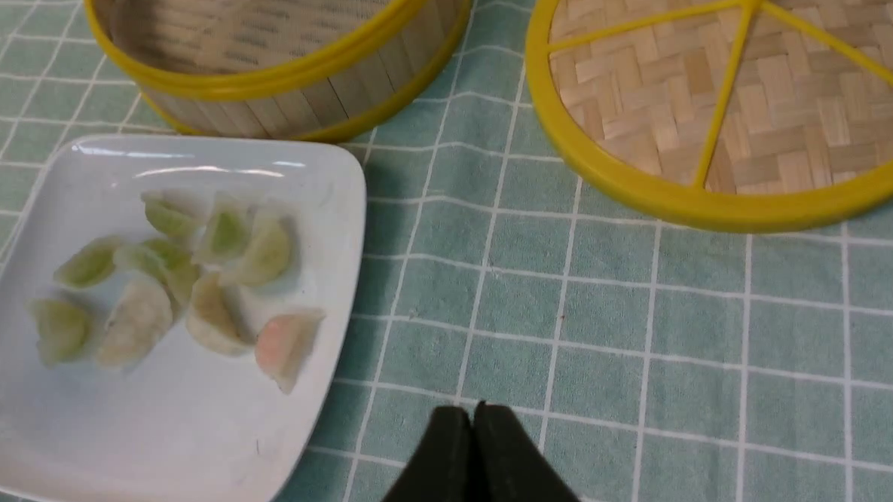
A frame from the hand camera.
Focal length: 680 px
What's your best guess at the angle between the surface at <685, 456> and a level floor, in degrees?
approximately 0°
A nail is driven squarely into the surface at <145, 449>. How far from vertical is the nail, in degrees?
approximately 1°
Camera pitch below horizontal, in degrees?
approximately 61°
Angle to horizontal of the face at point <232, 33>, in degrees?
approximately 1°
